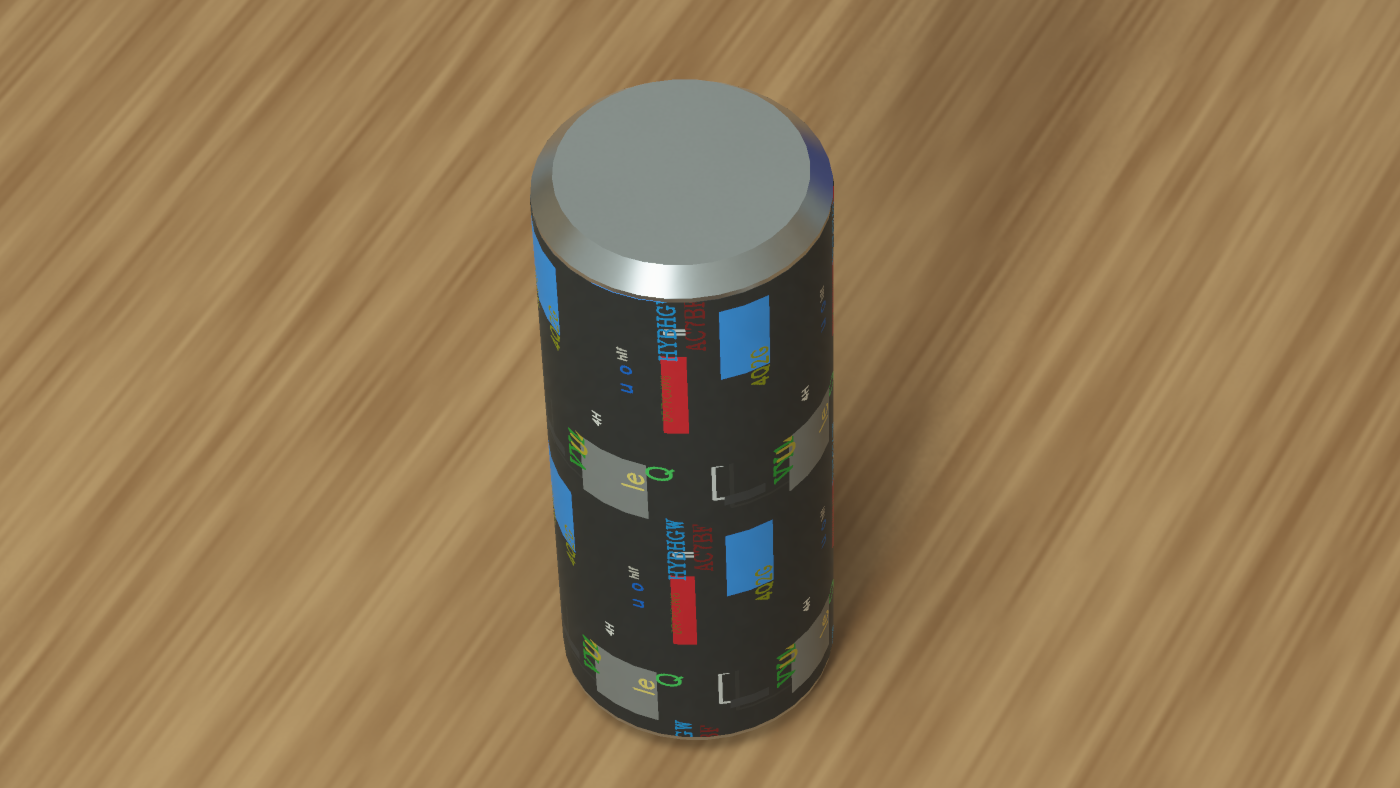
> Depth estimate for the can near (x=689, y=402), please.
75.8 centimetres
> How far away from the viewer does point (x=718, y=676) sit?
81.8 centimetres
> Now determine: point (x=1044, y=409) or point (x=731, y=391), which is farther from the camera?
point (x=1044, y=409)
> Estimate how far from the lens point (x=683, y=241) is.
74.1 centimetres
